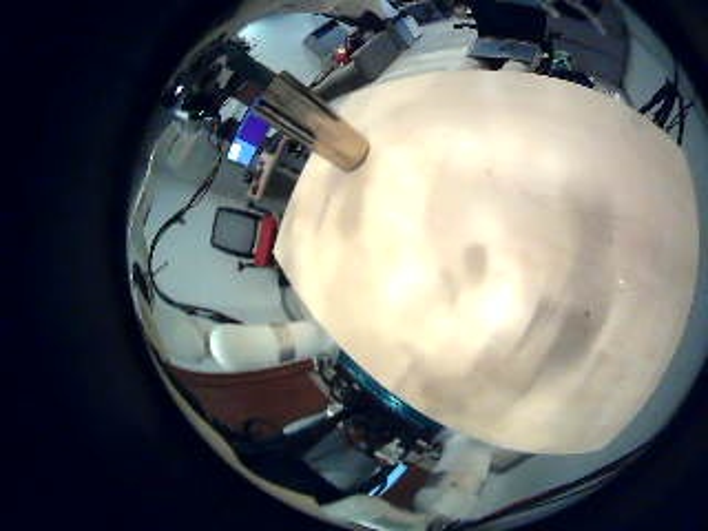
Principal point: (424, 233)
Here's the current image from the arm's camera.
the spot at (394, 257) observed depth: 29.0 cm
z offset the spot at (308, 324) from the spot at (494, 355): 14.7 cm
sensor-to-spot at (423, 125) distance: 33.5 cm
